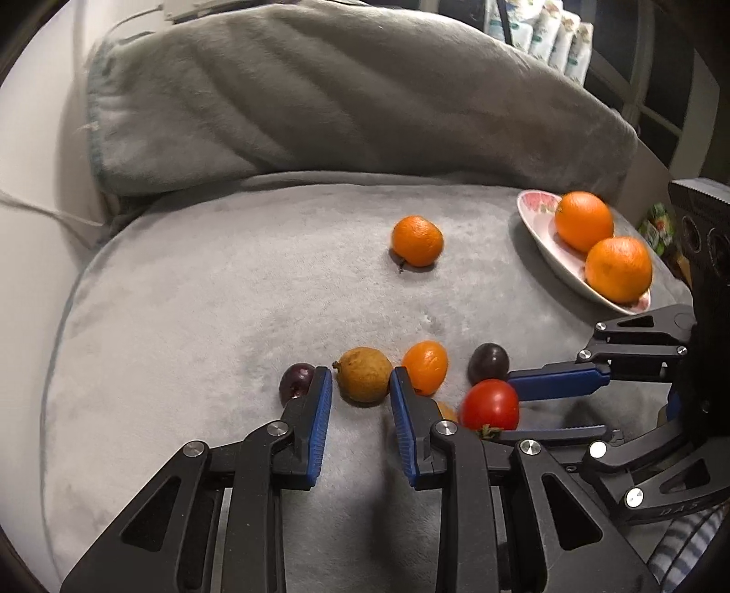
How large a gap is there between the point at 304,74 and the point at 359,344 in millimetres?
223

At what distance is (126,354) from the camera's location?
5.03 inches

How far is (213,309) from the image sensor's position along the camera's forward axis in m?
0.157

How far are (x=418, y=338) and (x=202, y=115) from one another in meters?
0.263

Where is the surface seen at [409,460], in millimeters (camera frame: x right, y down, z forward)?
(14, 46, 71)

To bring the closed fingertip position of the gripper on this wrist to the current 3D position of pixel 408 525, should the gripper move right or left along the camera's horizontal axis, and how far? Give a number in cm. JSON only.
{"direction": "right", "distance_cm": 2.1}

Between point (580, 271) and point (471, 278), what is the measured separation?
0.459 ft

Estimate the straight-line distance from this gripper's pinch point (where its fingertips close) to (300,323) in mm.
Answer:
48

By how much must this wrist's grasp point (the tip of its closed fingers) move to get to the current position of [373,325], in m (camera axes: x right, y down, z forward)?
(0.009, -0.022, 0.030)

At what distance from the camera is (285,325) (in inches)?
6.10

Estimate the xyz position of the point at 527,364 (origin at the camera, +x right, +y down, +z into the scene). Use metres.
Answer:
(0.104, 0.038, 0.149)

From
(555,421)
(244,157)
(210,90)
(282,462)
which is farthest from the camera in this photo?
(244,157)

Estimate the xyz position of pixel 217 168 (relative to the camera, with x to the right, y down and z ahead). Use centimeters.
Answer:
(-13.5, -12.9, 22.1)

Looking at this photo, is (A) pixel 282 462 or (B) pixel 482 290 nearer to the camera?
(A) pixel 282 462

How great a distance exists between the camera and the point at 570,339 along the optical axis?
6.39 inches

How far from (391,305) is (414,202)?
0.134 meters

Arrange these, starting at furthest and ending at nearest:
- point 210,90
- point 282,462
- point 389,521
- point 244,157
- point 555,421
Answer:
point 244,157 > point 210,90 > point 555,421 > point 389,521 > point 282,462

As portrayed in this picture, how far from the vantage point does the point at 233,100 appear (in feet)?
0.599

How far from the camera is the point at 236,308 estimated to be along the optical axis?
15.9 centimetres

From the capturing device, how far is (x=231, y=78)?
164mm

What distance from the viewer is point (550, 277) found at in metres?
0.204

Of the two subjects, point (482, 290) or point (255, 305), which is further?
point (482, 290)

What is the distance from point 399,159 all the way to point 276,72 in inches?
6.19

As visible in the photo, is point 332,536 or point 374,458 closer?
point 332,536

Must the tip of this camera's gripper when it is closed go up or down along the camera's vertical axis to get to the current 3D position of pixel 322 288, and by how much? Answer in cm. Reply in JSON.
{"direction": "up", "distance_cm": 4.4}

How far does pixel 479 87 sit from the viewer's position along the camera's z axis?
0.659 ft

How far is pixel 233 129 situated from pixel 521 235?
0.296 meters
